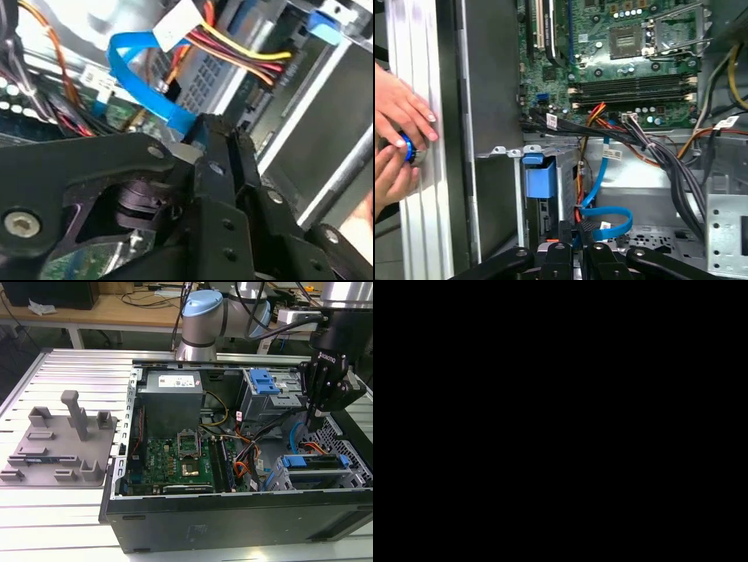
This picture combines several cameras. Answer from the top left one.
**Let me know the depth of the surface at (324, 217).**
The surface at (324, 217) lies at roughly 235 mm from the camera.

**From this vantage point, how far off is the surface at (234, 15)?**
The camera depth at the surface at (234, 15) is 226 mm.

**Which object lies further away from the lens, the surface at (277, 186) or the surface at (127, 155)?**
For the surface at (277, 186) versus the surface at (127, 155), the deeper object is the surface at (277, 186).

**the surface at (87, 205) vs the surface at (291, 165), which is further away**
Depth comparison of the surface at (87, 205) and the surface at (291, 165): the farther is the surface at (291, 165).

